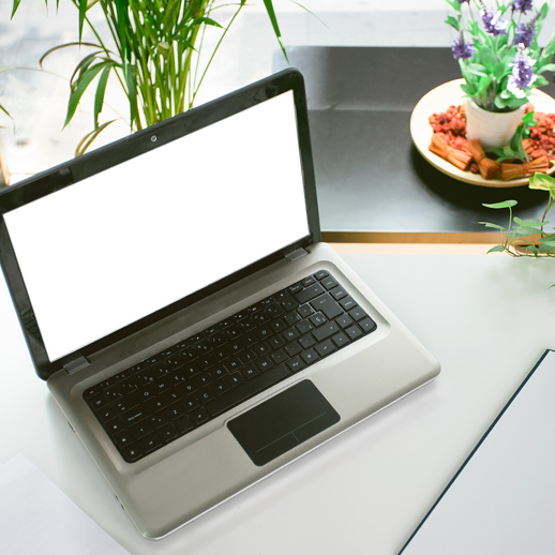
length estimate for the laptop touchpad located at (283, 422) = 0.1 m.
sensor-to-laptop touchpad located at (283, 422) distance = 1.4 m.
depth reading for the round wooden tray located at (458, 96) = 1.9 m.
length (the laptop keyboard located at (226, 364)) = 0.3 m.
